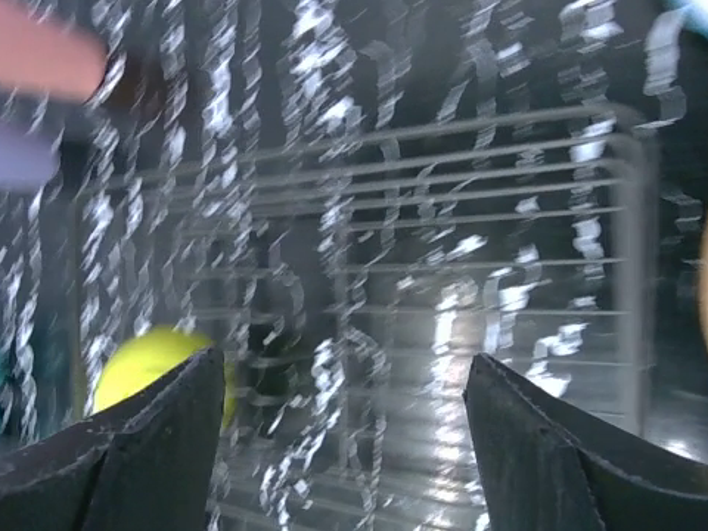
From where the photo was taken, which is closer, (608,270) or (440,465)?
(608,270)

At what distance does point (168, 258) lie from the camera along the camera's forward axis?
558 mm

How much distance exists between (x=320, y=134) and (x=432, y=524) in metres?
0.310

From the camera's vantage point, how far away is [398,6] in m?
0.435

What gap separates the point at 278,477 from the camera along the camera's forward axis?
488 millimetres

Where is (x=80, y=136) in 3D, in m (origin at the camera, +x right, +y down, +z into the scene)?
(-0.300, -0.141, 0.632)

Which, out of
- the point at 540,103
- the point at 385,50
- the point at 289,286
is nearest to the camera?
the point at 540,103

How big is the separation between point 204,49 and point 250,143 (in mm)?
108

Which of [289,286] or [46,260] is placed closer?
[289,286]

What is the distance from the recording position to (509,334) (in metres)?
0.389

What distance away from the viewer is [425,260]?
42.1cm

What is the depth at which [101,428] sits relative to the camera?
0.301 feet

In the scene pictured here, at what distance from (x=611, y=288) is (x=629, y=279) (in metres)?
0.011

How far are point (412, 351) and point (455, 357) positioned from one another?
33mm

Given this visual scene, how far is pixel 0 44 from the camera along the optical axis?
51.0 cm

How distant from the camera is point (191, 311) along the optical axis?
542 millimetres

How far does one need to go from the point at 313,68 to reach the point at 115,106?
9.82 inches

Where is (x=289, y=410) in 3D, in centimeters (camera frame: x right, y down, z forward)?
(-5.4, 12.2, 48.2)

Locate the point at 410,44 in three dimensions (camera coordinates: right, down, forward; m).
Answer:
(0.042, -0.161, 0.429)

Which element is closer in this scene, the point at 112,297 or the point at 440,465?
the point at 440,465

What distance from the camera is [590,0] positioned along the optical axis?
366 mm

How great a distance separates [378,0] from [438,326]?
0.820 ft

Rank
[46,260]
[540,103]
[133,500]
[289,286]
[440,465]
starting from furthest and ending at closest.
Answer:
[46,260], [289,286], [440,465], [540,103], [133,500]
